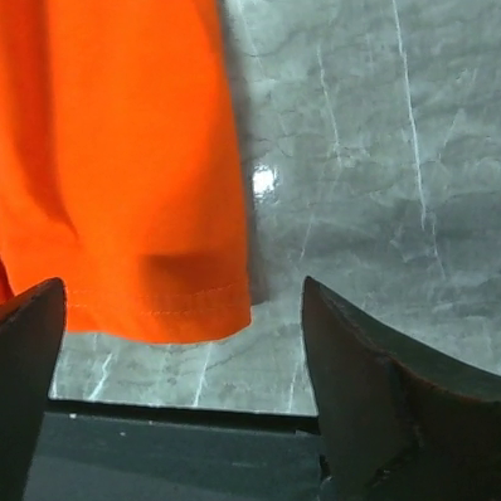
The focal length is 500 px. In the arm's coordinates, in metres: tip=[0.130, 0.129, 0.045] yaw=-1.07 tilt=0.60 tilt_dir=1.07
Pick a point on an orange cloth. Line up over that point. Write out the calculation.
Orange cloth: pixel (10, 120)
Spot straight below the gripper: (206, 263)
Offset right in the picture ~ -0.071 m
Offset up in the picture ~ 0.045 m
Picture right, in the arm's axes = (cos(yaw), sin(yaw)) = (cos(-1.07), sin(-1.07)) = (0.480, -0.877)
Picture up, in the arm's axes = (-sin(yaw), cos(yaw)) = (0.877, 0.480)
Move = offset right * picture right + offset up * picture up = -0.071 * (0.480, -0.877) + 0.045 * (0.877, 0.480) = (0.005, 0.084) m
New position = tip + move = (0.130, 0.129) + (0.005, 0.084) = (0.135, 0.213) m
Length of the move = sqrt(0.005**2 + 0.084**2) = 0.084 m
Lined up before the move (within 0.02 m)? 0.084 >= 0.02, so no
